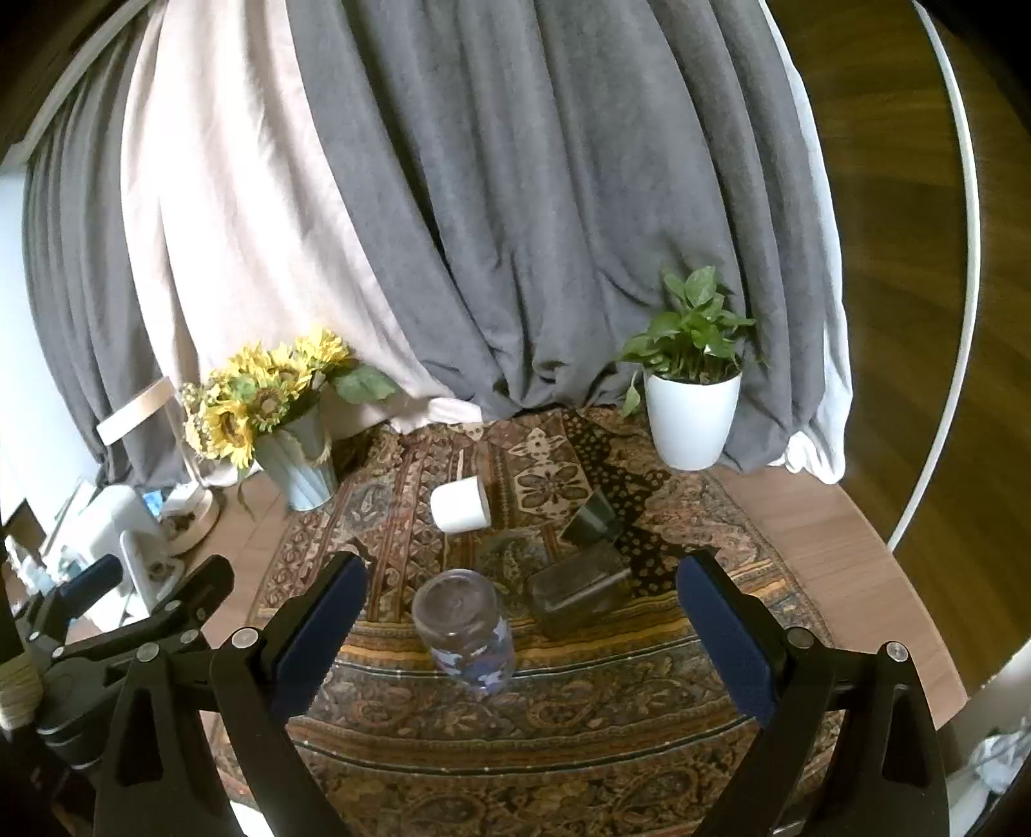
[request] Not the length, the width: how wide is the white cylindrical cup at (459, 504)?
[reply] Maybe 7.4cm.
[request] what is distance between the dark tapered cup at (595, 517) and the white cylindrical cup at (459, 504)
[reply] ~16.4cm
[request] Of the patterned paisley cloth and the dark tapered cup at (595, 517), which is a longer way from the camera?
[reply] The dark tapered cup, I'd say.
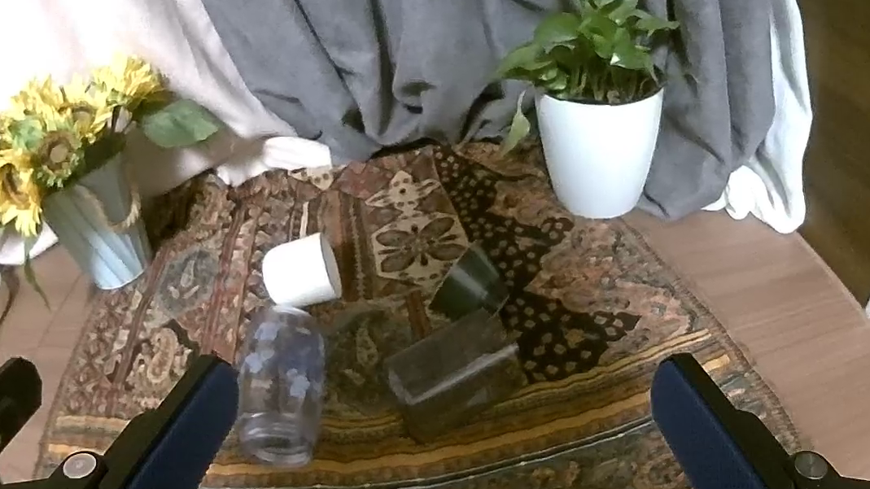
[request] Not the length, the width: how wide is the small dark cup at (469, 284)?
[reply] Maybe 6.2cm.
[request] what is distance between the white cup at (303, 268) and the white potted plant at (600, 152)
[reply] ~31.4cm
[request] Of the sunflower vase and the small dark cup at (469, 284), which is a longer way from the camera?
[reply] The sunflower vase, I'd say.
